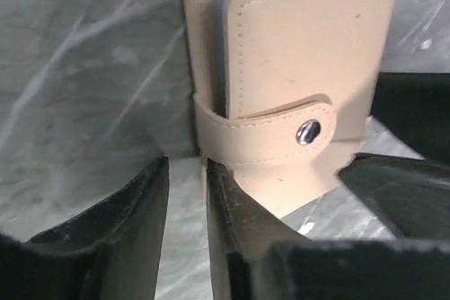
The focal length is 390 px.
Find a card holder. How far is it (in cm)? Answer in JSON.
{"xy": [303, 28], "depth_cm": 11.1}
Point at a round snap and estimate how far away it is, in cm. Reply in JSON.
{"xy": [308, 131], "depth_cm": 13.4}
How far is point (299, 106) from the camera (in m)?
0.128
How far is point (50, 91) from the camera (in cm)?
11.4
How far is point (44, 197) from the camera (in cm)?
13.3
